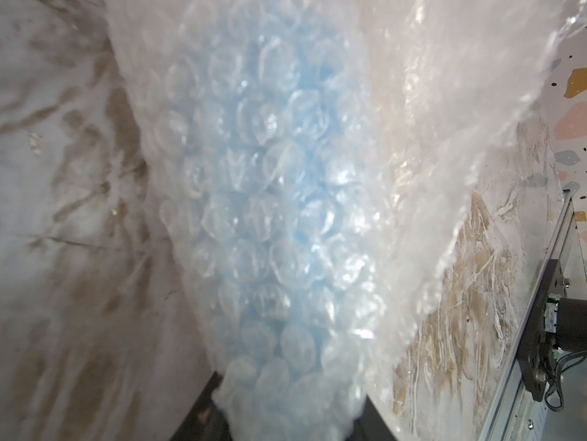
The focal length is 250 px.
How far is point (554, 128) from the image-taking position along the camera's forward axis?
1.500 feet

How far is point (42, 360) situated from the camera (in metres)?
0.070

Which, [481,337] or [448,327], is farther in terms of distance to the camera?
[481,337]

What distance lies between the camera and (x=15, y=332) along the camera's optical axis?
0.067 metres

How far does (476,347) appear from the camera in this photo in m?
0.228

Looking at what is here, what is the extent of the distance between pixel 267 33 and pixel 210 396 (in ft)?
0.279

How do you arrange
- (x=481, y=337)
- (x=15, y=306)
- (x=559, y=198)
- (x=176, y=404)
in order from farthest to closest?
(x=559, y=198) → (x=481, y=337) → (x=176, y=404) → (x=15, y=306)

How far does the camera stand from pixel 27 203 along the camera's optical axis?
71 mm

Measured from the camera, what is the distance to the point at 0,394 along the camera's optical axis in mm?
64

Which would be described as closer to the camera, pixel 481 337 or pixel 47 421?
pixel 47 421

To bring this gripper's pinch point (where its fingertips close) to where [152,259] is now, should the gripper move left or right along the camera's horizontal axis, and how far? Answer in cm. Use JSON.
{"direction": "left", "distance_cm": 4.9}

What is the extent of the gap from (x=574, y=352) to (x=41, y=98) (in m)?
0.511

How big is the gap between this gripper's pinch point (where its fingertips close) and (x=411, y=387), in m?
0.122

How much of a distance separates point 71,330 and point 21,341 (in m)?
0.011

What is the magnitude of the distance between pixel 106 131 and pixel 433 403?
0.811 feet

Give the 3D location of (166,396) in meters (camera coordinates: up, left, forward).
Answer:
(-0.059, 0.045, 0.086)

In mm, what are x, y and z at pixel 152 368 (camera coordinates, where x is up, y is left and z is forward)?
(-49, 49, 85)

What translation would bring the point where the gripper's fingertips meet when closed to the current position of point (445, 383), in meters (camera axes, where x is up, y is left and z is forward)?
(-0.067, -0.121, 0.099)

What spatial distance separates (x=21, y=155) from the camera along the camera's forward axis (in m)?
0.071

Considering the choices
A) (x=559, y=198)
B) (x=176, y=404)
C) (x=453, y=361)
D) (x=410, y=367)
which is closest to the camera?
(x=176, y=404)

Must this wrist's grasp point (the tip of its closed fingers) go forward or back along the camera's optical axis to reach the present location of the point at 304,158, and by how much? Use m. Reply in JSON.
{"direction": "back", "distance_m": 0.041}

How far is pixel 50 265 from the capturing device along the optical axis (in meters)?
0.072

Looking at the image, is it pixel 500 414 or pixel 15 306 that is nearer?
pixel 15 306

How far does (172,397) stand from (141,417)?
0.010 m

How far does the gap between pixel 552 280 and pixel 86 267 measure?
20.33 inches

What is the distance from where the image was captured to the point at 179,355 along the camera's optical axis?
0.090 meters

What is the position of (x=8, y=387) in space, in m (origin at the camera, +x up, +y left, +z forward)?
(-0.043, 0.079, 0.065)
